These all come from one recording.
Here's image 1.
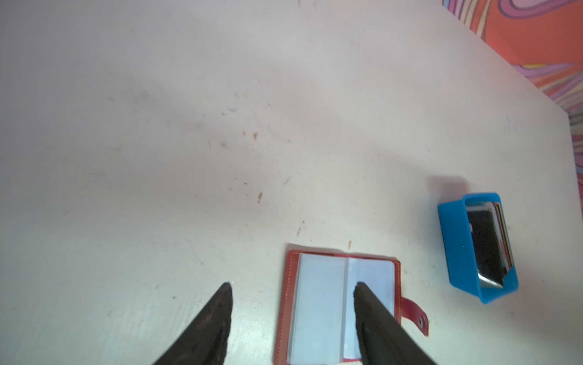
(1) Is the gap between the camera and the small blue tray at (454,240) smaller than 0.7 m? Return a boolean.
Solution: true
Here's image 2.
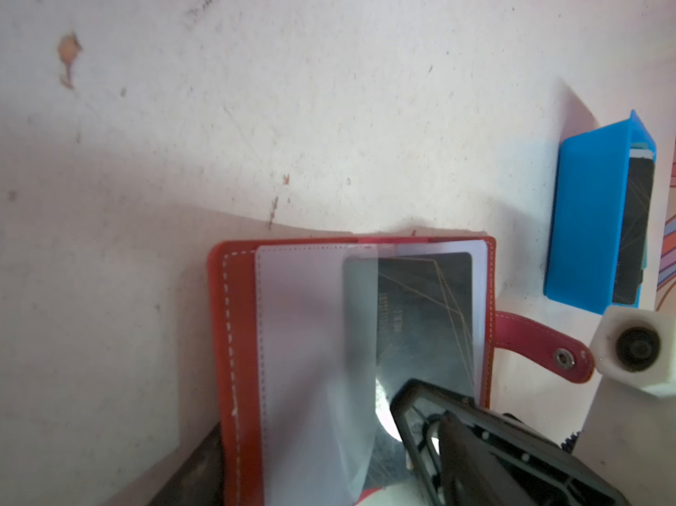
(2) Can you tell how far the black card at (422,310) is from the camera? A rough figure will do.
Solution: 0.13 m
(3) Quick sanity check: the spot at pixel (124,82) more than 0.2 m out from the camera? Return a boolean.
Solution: false
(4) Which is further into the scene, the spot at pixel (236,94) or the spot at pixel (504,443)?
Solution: the spot at pixel (504,443)
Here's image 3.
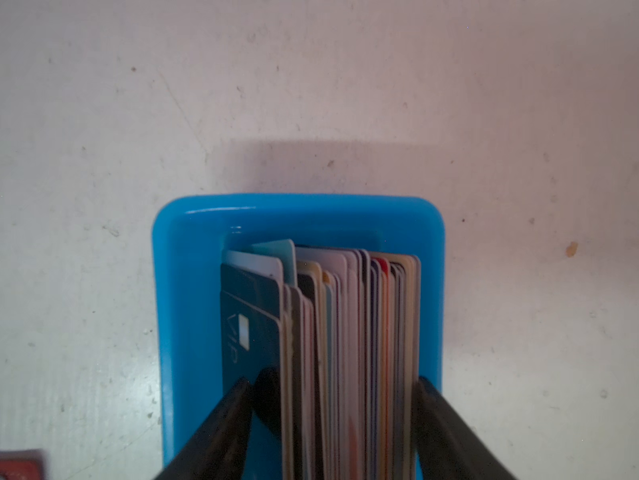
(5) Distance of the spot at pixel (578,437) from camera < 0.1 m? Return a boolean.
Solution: false
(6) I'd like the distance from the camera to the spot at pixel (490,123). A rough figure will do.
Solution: 0.13 m
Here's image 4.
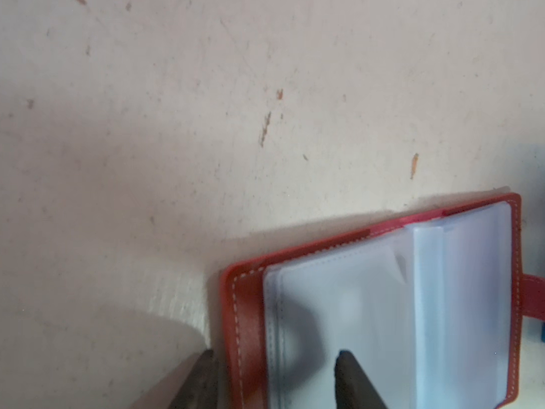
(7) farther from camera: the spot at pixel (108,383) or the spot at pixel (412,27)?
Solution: the spot at pixel (412,27)
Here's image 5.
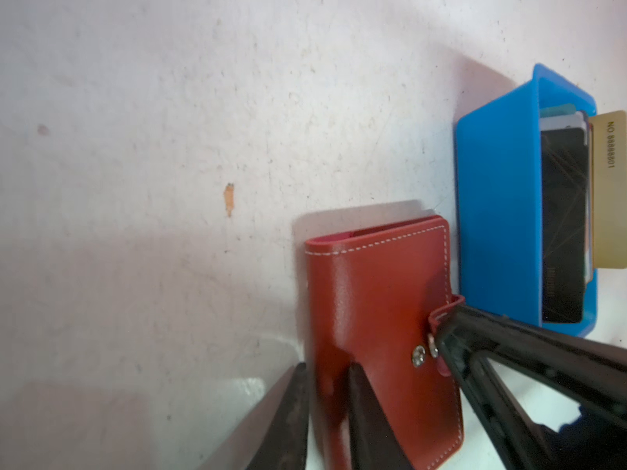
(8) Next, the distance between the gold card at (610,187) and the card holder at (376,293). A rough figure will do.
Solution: 0.16 m
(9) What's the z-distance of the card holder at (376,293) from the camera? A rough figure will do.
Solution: 0.10 m
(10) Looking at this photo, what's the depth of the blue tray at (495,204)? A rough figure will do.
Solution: 0.12 m
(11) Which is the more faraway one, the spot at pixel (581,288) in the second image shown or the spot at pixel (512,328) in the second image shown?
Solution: the spot at pixel (581,288) in the second image shown
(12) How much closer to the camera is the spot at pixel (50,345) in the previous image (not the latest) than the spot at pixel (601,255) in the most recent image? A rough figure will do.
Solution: 0.07 m
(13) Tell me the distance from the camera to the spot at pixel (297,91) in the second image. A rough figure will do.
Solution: 0.10 m
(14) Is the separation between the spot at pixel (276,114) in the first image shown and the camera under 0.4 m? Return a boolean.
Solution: true
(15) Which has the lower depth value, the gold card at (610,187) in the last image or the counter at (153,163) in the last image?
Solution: the counter
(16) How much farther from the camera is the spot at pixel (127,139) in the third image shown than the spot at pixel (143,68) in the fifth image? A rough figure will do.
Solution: 0.05 m
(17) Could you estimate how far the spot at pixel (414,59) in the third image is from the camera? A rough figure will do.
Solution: 0.13 m
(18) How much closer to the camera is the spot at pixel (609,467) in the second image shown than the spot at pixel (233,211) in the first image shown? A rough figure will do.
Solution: 0.07 m
